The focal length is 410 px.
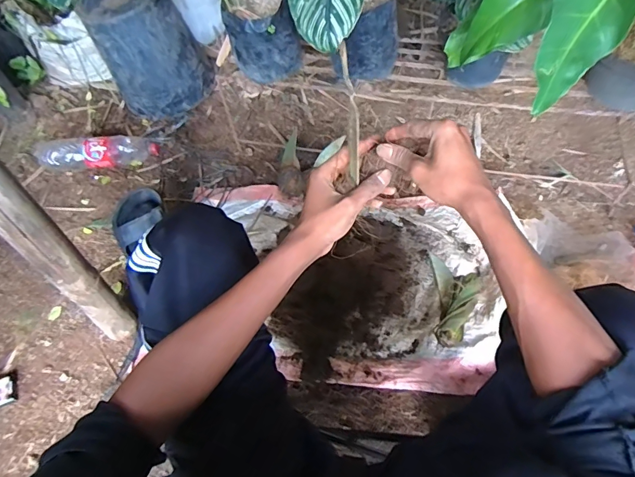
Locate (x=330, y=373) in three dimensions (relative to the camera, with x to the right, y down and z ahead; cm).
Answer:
(2.8, 27.8, 84.8)

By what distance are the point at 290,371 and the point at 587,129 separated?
3.636 feet

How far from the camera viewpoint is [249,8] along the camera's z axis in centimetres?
87.2

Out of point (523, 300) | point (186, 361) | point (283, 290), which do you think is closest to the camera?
point (523, 300)

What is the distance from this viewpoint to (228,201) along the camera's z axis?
111.8 cm

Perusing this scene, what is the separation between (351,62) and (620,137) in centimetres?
82.2

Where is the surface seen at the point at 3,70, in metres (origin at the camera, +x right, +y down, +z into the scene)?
(-1.059, -0.566, 1.441)

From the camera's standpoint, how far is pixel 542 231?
893 millimetres

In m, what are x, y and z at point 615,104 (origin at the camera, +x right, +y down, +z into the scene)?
(0.576, -0.258, 0.773)

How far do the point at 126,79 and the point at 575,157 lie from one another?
1359 millimetres

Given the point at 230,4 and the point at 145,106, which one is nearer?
the point at 230,4

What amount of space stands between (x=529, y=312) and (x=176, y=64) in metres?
1.276

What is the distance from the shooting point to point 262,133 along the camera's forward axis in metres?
1.311

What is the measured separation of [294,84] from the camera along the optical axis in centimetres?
139.0

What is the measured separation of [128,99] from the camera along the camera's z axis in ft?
4.477

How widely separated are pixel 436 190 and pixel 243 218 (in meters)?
0.744

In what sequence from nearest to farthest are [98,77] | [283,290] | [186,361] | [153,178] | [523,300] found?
[523,300] → [186,361] → [283,290] → [153,178] → [98,77]

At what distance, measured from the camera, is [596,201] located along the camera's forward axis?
104.9 cm

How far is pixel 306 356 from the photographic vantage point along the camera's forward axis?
85.5 centimetres

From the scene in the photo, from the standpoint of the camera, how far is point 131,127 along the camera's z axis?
55.99 inches

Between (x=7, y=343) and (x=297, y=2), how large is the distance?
3.098 feet

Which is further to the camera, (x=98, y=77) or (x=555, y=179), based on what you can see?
(x=98, y=77)
